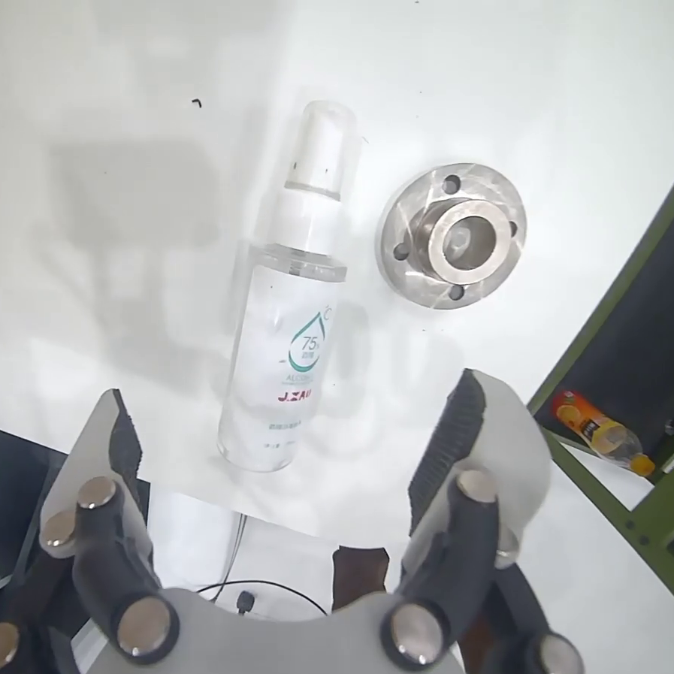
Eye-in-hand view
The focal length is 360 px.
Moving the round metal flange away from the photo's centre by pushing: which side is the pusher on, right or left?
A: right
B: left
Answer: B
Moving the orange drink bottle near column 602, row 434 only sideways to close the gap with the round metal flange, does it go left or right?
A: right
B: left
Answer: B
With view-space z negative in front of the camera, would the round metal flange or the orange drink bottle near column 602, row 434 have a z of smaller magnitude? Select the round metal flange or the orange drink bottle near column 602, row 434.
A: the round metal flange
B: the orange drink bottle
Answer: A
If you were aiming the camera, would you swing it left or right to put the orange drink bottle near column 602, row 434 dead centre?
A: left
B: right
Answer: B
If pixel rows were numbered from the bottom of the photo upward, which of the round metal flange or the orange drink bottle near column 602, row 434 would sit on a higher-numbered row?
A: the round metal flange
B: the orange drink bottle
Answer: A
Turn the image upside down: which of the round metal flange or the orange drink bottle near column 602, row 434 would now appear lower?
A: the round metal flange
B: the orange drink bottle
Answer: A
